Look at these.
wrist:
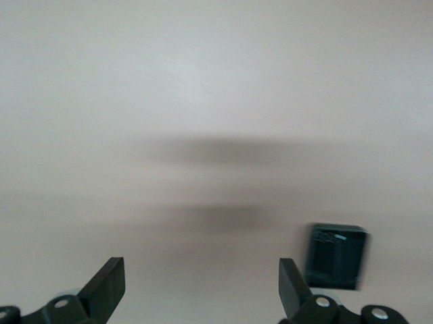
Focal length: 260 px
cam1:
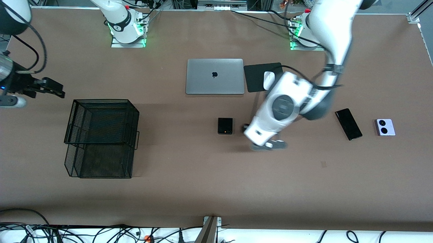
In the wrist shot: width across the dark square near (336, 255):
6.9 cm
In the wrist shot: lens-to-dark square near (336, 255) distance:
31.7 cm
